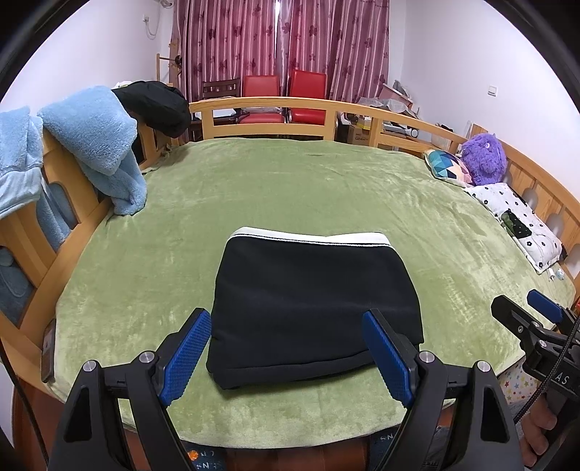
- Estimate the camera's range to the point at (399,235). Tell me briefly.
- The point at (399,235) is at a depth of 55.9 cm.
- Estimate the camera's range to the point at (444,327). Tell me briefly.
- The point at (444,327) is at a depth of 34.6 cm.
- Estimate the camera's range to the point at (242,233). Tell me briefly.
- The point at (242,233) is at a depth of 41.7 cm.
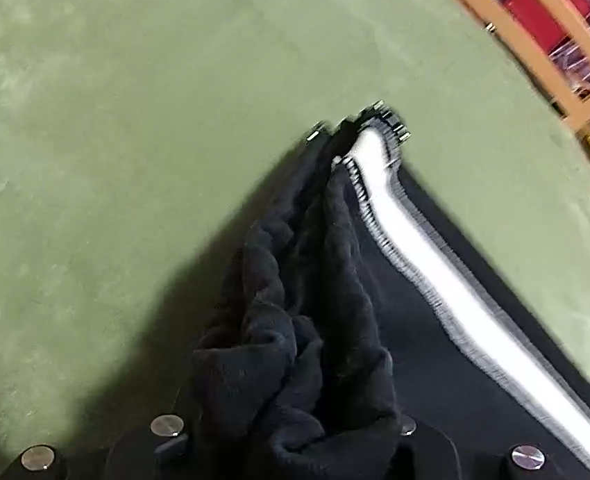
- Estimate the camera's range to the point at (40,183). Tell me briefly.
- The point at (40,183) is at a depth of 13.1 cm.
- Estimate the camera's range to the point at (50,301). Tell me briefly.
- The point at (50,301) is at a depth of 11.6 cm.
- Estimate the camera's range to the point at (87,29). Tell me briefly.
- The point at (87,29) is at a depth of 18.1 cm.
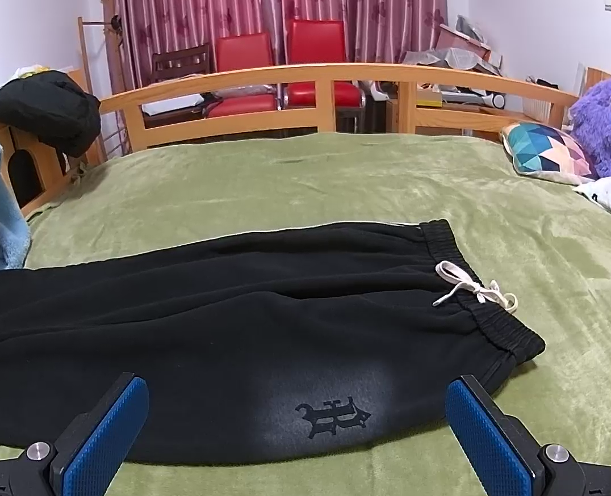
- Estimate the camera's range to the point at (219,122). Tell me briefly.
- The point at (219,122) is at a depth of 110.0 cm.
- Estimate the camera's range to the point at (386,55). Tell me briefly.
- The point at (386,55) is at a depth of 219.9 cm.
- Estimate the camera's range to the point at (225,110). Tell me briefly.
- The point at (225,110) is at a depth of 175.3 cm.
